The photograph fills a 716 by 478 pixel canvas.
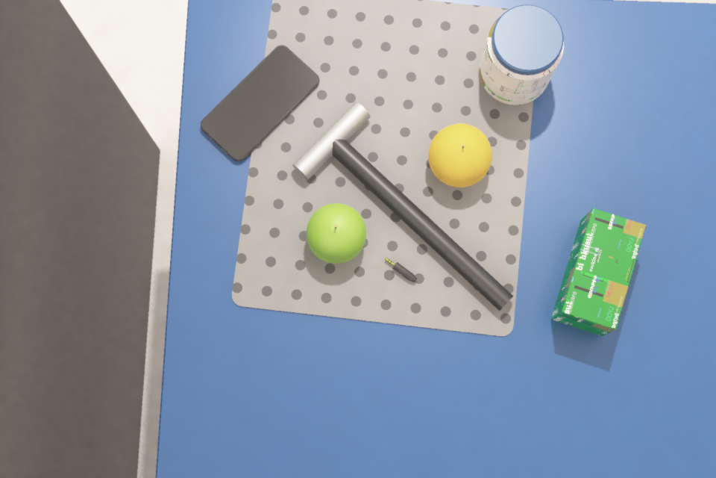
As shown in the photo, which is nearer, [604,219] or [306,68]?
[604,219]

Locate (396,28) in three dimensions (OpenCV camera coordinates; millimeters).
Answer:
(49, -266, 1360)

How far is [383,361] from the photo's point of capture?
1282mm

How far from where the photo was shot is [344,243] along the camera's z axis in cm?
124.5

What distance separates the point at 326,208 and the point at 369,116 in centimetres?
14.0

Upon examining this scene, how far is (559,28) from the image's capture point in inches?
48.63

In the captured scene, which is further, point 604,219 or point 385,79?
point 385,79

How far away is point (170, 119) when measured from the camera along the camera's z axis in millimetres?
2204

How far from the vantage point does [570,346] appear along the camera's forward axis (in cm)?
128.5

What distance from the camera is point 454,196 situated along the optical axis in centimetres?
131.8

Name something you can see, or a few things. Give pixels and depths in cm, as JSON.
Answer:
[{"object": "jar", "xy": [521, 54], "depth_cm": 122.9}, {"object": "phone", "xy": [259, 103], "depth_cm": 133.2}]

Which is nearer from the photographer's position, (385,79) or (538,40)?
(538,40)

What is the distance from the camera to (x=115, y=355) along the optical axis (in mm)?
1856

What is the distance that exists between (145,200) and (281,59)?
799 mm

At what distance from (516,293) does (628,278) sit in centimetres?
13.8

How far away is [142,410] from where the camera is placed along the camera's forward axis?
209.2 centimetres

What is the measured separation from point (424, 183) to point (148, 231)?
91.7cm

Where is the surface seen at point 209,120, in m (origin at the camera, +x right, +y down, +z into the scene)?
(-0.183, -0.146, 1.328)
